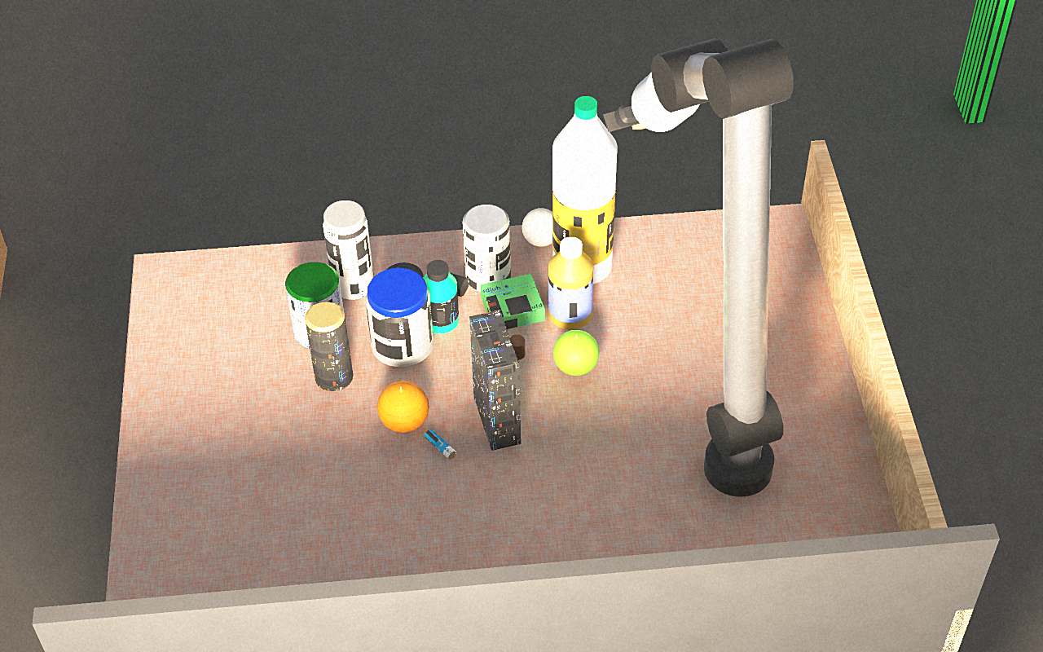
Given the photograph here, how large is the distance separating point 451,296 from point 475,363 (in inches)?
6.06

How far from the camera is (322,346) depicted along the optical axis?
218.6 centimetres

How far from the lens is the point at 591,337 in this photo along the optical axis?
2.256 metres

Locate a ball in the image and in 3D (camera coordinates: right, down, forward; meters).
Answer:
(539,227), at (0.026, -0.144, 2.397)

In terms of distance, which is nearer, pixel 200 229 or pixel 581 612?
pixel 581 612

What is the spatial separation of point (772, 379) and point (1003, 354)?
123.8 cm

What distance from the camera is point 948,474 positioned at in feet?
10.299

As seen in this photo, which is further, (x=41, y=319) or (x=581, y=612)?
(x=41, y=319)

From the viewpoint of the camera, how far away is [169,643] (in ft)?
5.846

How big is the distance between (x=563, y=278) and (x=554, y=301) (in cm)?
5.4

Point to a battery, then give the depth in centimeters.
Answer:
[440,444], 218.4 centimeters

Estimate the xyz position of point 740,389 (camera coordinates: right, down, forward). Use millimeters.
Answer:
(270, 79, 2020)

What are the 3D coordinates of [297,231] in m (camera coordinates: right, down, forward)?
(-0.489, -0.206, 3.585)

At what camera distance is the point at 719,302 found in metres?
2.361

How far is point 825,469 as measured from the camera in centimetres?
216.6

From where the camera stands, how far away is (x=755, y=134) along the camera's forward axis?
1.783 metres

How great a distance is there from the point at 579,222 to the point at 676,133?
1.543 meters

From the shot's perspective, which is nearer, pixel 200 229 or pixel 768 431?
pixel 768 431

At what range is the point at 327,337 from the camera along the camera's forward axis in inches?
85.49
